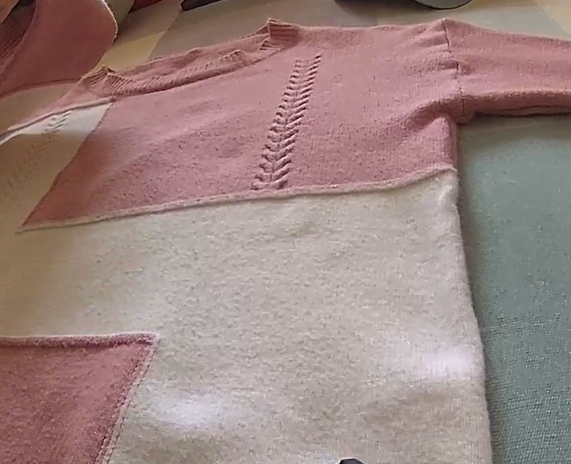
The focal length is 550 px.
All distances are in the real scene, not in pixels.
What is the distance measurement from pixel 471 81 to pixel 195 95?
22.2cm

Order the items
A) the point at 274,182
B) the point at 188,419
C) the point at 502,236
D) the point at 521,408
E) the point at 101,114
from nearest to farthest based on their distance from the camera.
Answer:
the point at 521,408 < the point at 188,419 < the point at 502,236 < the point at 274,182 < the point at 101,114

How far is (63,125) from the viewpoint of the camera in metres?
0.484

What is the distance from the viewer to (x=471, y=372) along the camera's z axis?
0.194 meters

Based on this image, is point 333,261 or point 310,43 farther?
point 310,43

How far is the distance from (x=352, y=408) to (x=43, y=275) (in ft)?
0.672

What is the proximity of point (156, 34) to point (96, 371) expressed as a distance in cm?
53.1

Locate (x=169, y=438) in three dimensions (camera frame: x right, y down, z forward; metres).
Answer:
(-0.044, 0.080, 0.204)

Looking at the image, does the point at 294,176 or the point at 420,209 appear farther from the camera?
the point at 294,176

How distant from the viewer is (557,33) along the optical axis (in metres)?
0.439

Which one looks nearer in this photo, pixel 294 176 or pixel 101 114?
pixel 294 176

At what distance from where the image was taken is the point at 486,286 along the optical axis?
0.784ft

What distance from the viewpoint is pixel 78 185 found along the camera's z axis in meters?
0.382

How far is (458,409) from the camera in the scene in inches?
7.23

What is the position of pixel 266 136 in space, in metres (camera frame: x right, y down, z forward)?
(-0.011, -0.063, 0.367)

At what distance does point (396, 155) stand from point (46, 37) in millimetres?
279

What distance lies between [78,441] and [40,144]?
0.335 metres

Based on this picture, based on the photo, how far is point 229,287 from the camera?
0.877ft

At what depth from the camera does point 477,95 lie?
334 mm

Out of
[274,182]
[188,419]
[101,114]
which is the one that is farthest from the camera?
[101,114]

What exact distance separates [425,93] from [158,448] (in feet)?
0.910

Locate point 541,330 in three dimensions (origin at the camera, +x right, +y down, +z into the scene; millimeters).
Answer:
(108, 35, 213)

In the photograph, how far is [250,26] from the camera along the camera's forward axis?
0.580 meters
